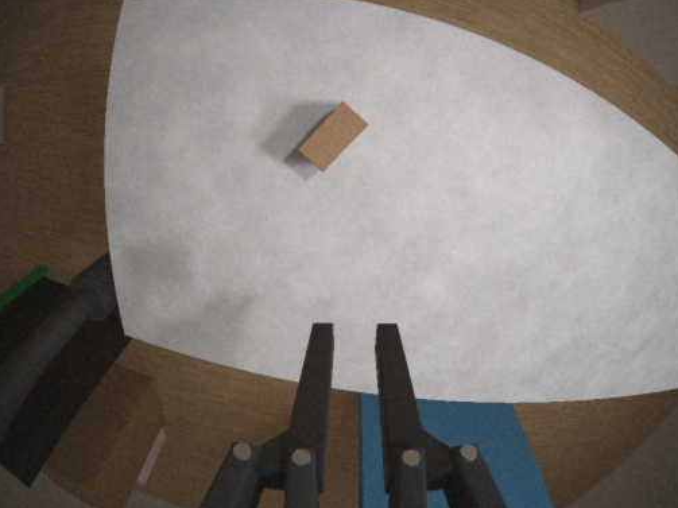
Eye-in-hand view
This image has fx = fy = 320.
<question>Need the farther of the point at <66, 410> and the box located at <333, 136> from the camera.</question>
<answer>The point at <66, 410>.</answer>
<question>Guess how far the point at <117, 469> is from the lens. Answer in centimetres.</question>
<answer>About 118.3 centimetres.</answer>
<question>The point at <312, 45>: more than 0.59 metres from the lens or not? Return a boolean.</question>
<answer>False</answer>
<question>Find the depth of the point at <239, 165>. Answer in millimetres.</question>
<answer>About 347 millimetres.</answer>
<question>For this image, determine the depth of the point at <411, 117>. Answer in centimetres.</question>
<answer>About 31.9 centimetres.</answer>
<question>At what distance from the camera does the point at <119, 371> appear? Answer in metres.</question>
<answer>About 1.623 metres.</answer>
